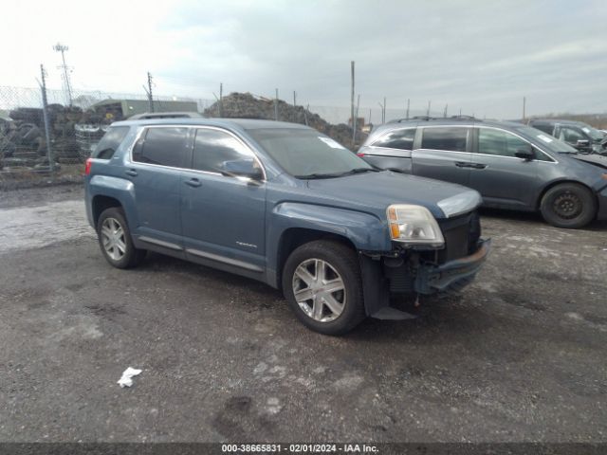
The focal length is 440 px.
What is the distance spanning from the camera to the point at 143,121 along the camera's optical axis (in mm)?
5094

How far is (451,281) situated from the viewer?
10.9 ft

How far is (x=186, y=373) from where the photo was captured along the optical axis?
3043 mm

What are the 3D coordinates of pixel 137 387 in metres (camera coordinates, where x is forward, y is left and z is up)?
(2.88, 1.09, -1.05)

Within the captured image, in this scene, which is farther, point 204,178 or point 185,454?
point 204,178

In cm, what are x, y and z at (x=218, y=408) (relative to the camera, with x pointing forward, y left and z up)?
(266, 52, -110)

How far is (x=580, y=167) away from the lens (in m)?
6.79

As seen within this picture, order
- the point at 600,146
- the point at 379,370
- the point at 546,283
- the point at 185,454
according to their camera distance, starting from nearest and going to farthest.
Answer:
the point at 185,454 → the point at 379,370 → the point at 546,283 → the point at 600,146

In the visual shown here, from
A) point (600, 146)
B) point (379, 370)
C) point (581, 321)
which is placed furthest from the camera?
point (600, 146)

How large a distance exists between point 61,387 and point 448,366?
264 centimetres

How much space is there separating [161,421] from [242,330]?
3.89ft

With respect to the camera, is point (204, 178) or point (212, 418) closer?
point (212, 418)

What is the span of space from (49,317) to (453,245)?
3556 millimetres

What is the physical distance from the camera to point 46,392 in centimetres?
282

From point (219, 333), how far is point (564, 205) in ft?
19.7

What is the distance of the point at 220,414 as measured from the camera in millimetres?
2604

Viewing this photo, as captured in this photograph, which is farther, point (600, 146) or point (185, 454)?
point (600, 146)

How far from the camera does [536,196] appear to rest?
709 cm

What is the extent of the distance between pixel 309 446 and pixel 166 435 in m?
0.80

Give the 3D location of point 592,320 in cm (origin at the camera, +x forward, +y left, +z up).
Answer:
(380, -251, -81)

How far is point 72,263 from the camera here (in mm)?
5395

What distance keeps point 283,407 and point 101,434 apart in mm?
1030

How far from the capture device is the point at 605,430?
8.00ft
